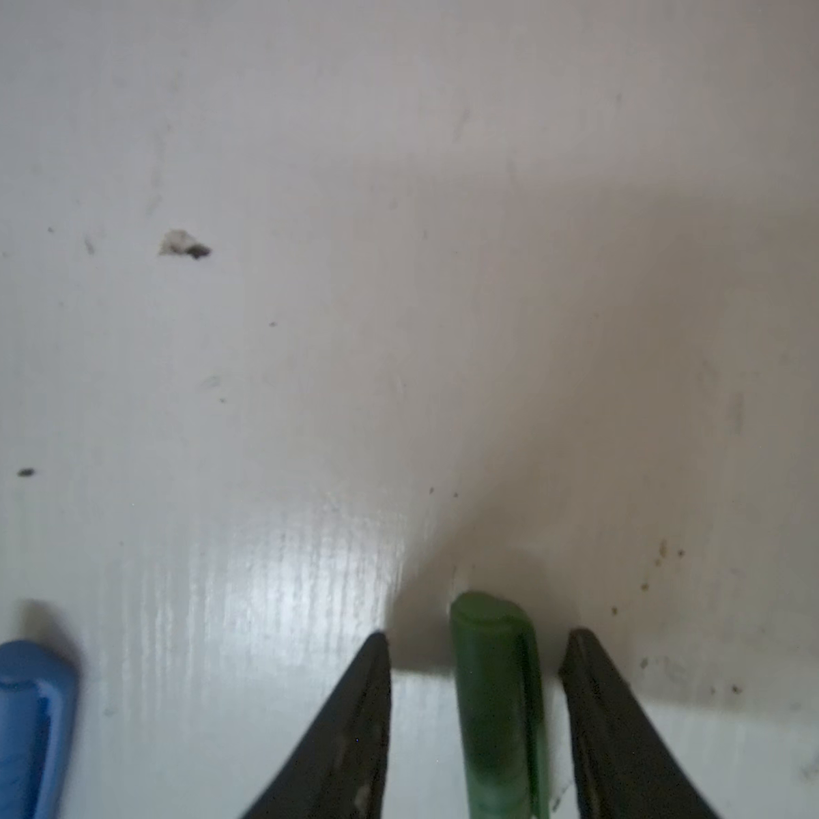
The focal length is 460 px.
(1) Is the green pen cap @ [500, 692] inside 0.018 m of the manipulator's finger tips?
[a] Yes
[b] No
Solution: [a]
